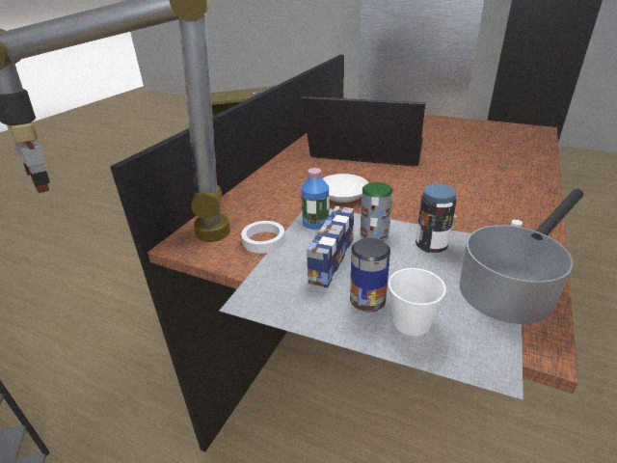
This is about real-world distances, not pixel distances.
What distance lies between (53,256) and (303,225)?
195.3 cm

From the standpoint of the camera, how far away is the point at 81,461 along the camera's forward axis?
1336mm

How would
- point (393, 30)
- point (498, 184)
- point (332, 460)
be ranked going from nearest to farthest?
point (498, 184)
point (332, 460)
point (393, 30)

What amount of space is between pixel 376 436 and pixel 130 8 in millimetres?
1368

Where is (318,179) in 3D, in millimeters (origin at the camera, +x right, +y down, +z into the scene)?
(23, -116, 927)

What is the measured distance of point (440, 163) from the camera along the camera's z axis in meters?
1.27

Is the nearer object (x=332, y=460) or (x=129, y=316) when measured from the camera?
(x=332, y=460)

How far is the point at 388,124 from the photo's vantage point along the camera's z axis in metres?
1.17

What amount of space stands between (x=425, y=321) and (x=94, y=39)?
2.454 feet

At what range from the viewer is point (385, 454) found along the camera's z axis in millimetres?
1322

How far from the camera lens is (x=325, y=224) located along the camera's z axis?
0.84 m

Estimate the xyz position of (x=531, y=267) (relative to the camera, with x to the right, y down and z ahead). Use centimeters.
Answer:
(43.4, 7.0, 79.8)

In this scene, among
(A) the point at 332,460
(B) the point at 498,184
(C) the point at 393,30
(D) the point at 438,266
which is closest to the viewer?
(D) the point at 438,266

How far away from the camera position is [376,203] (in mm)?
862

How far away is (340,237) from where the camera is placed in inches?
32.38

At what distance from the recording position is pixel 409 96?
1.92 m

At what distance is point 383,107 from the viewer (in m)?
1.13

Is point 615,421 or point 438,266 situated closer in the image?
point 438,266

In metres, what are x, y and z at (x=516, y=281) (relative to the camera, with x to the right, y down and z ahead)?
(0.332, 0.079, 0.657)

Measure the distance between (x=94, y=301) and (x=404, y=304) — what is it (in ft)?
5.92

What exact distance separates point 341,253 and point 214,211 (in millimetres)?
296

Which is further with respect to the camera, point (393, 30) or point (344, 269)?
point (393, 30)

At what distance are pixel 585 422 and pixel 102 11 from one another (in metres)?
1.78
